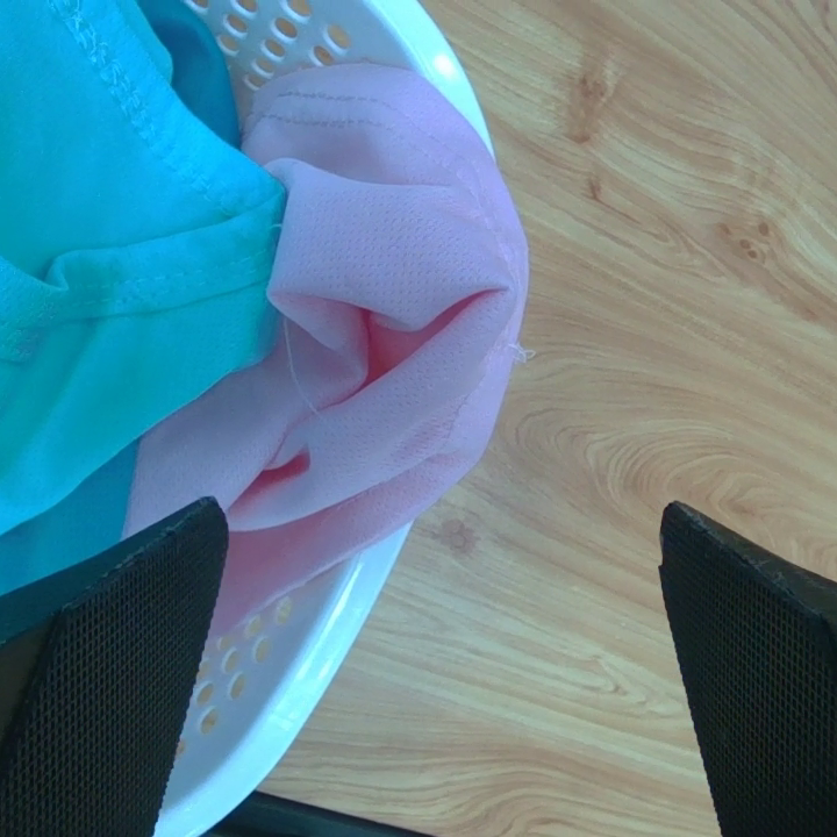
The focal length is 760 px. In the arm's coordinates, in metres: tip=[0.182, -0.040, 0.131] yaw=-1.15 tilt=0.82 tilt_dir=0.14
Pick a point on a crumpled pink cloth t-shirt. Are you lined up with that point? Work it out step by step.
Crumpled pink cloth t-shirt: at (390, 349)
Going straight down, the gripper lands at: (404, 493)
Offset right in the image ≈ -0.004 m
Offset up in the image ≈ 0.035 m
Image right, in the arm's axes = (cos(yaw), sin(yaw)) = (cos(-1.15), sin(-1.15)) = (0.408, -0.913)
Image up, in the arm's axes = (-sin(yaw), cos(yaw)) = (0.913, 0.408)
Move = offset right * image right + offset up * image up = -0.004 * (0.408, -0.913) + 0.035 * (0.913, 0.408) = (0.030, 0.018) m
New position = tip + move = (0.182, -0.040) + (0.030, 0.018) = (0.212, -0.022) m
Distance to move = sqrt(0.030^2 + 0.018^2) = 0.035 m
Lined up (within 0.02 m)? 0.035 >= 0.02, so no
